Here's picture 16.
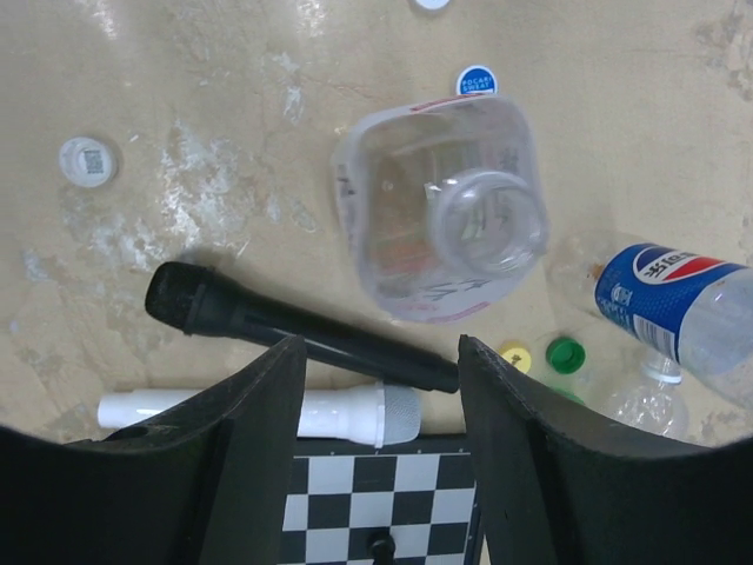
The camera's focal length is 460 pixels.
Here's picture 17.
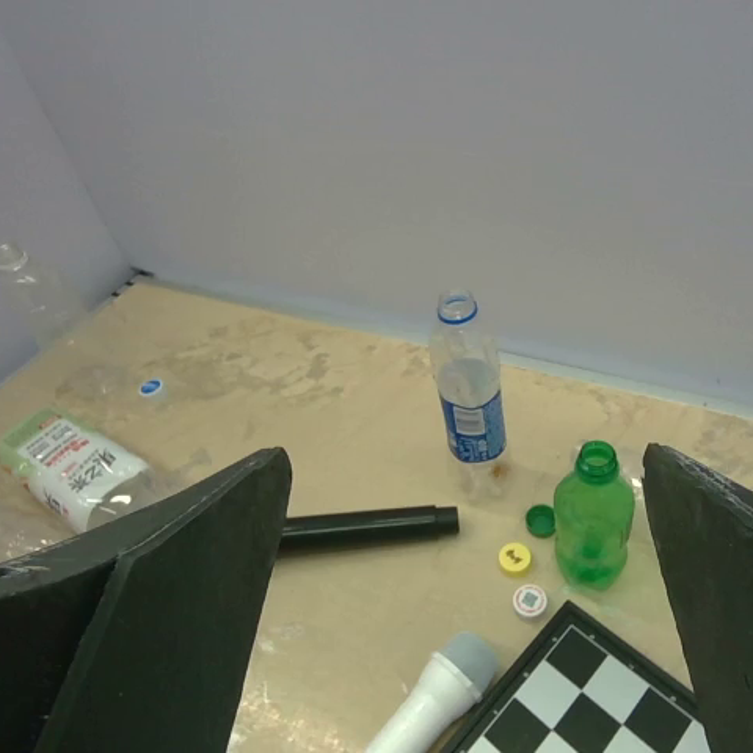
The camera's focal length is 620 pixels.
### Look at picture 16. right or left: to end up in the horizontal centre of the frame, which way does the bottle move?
Left

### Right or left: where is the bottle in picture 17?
Right

